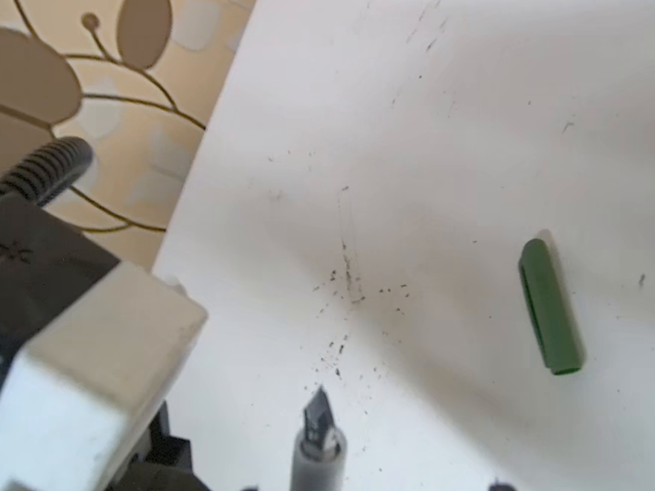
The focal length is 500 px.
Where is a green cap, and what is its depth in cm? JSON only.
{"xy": [550, 307], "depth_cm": 22.4}
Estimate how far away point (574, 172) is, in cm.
24.2
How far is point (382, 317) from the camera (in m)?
0.30
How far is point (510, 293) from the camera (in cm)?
24.9
